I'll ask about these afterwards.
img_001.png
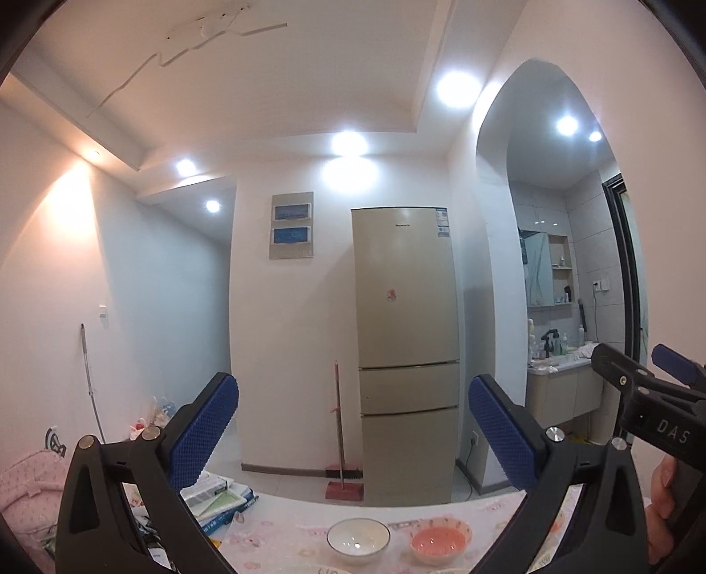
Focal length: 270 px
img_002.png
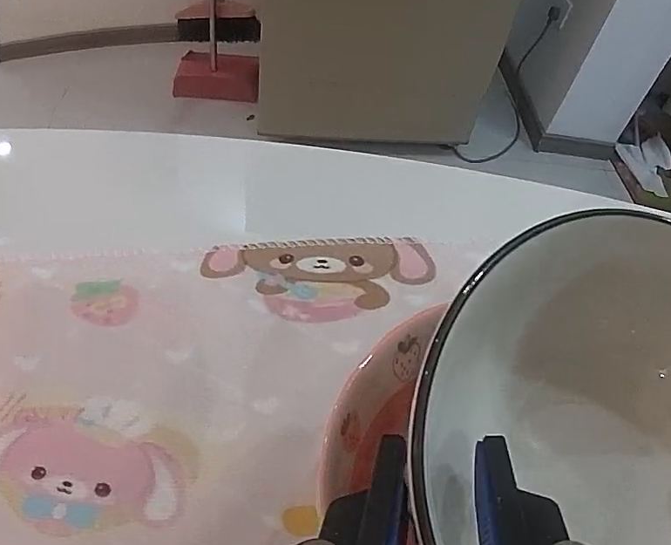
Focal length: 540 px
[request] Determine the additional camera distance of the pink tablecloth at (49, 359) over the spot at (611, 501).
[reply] 0.2 feet
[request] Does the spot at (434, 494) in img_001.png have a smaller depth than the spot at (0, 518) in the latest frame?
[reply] nope
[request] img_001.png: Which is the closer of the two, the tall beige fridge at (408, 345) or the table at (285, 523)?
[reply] the table
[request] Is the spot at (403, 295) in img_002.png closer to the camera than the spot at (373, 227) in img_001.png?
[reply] yep
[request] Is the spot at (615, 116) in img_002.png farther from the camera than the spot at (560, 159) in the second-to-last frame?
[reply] nope
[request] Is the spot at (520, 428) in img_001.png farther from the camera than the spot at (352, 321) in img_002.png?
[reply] nope
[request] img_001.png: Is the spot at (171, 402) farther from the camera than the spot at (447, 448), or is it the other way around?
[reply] the spot at (171, 402)
